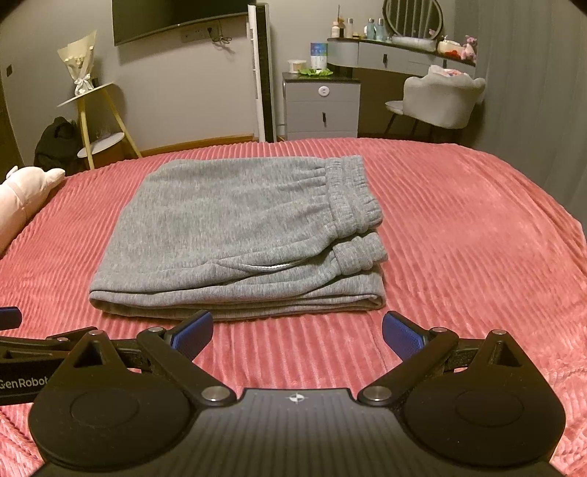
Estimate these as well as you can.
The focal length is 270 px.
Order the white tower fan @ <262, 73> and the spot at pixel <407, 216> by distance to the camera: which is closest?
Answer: The spot at pixel <407, 216>.
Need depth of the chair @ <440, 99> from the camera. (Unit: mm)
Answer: 1100 millimeters.
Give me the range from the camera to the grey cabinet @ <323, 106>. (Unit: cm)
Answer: 135.4 centimeters.
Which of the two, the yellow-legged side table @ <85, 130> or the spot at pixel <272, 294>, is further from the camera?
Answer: The yellow-legged side table @ <85, 130>.
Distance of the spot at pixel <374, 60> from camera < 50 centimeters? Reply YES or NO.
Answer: NO.
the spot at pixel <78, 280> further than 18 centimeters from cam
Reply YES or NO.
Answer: YES.
